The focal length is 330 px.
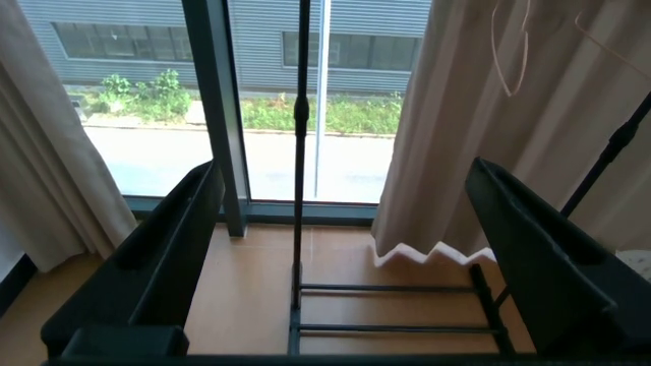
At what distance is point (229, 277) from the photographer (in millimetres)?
1297

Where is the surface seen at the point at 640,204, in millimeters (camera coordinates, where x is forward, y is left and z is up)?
(1212, -1171, -82)

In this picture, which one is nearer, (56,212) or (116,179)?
(56,212)

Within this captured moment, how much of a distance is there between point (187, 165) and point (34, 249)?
58.8 cm

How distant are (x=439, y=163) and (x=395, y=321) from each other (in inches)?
23.64

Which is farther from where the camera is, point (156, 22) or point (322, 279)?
point (322, 279)

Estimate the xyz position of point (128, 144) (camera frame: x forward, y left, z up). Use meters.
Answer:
(1.281, 0.751, 0.147)

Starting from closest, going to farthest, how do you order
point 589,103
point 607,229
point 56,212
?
point 589,103, point 56,212, point 607,229

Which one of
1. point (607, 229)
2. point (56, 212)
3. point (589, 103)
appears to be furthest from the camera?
point (607, 229)

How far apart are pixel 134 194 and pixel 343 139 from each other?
3.129ft

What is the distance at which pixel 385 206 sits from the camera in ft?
4.057

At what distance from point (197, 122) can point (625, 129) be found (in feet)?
4.040

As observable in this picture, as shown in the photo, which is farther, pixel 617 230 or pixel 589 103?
pixel 617 230

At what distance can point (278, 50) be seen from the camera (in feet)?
3.456

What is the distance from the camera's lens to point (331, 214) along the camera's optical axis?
1.484 meters

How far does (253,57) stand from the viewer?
1073 millimetres

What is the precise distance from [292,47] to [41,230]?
1068 millimetres

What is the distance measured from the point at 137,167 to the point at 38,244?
0.422 meters

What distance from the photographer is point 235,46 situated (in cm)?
105.0

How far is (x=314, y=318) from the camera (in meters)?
1.203

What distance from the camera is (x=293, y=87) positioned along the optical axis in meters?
1.148

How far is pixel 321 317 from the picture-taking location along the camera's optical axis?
1208mm

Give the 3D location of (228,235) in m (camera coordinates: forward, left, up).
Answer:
(1.439, 0.407, -0.228)
